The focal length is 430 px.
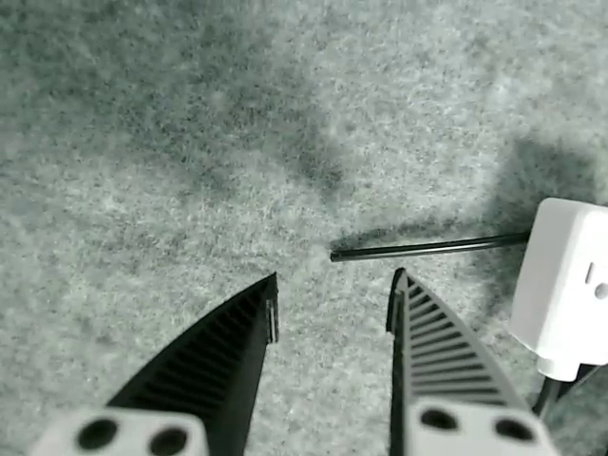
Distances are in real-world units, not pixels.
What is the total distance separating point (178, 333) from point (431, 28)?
13.4cm

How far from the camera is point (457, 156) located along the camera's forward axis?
0.463 feet

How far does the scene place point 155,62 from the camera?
0.130 m

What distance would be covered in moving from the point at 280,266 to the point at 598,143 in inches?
4.46

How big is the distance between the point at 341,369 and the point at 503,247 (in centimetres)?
7.5

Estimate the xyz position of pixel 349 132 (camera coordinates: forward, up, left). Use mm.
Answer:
(138, 31, -15)

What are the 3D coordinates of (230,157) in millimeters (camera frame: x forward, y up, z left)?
(140, 23, 24)

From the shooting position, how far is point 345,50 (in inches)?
5.12

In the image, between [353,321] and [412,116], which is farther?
[353,321]

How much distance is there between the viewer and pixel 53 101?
0.133 metres

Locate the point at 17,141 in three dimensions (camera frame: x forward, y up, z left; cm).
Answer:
(13.7, 2.8, 9.1)

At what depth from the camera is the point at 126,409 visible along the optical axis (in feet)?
0.249

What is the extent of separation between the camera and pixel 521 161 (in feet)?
0.467

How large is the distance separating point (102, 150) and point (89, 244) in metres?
0.033

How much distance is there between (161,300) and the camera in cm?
15.5

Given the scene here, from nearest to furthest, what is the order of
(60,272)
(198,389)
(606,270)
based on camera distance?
1. (198,389)
2. (606,270)
3. (60,272)

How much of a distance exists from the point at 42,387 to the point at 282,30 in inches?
6.24

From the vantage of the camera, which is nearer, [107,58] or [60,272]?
[107,58]

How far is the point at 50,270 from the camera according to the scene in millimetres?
151

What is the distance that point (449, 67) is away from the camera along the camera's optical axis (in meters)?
0.132

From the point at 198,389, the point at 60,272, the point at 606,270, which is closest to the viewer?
the point at 198,389

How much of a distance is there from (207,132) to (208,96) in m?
0.011

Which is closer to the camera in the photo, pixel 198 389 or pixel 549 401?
pixel 198 389
